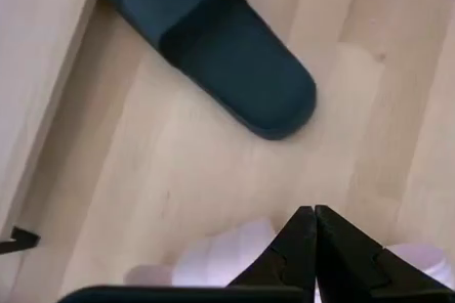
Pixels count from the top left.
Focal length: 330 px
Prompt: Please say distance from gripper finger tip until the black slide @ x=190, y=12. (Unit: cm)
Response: The separation between the fingertips and the black slide @ x=190, y=12 measures 22.8 cm.

